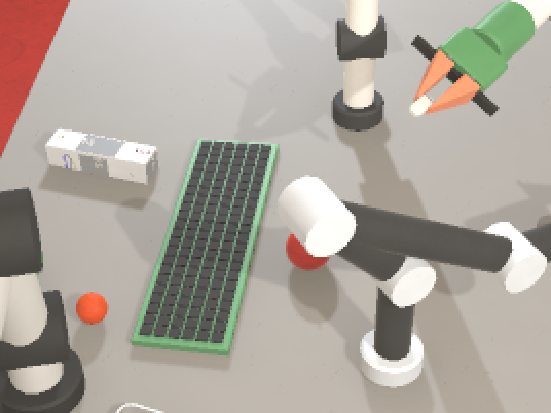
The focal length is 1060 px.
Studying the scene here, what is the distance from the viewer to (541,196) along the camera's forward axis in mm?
1585

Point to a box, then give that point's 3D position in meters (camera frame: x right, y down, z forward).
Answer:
[103, 155], at (-0.263, -0.079, 1.621)

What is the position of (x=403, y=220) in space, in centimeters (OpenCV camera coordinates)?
(13.8, 1.6, 116.9)

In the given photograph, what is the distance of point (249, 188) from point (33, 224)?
0.570 m

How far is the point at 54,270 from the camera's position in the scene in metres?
1.488

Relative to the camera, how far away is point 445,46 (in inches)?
48.88

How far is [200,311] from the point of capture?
1.399 metres

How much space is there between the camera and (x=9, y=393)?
1.274m

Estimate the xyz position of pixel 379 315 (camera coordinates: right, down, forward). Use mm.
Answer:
(122, 129, 1270)

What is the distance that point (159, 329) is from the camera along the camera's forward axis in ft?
4.511

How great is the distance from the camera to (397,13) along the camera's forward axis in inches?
77.83

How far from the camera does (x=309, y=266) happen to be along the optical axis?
1448mm

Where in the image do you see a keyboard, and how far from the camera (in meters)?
(208, 249), 1.492 meters
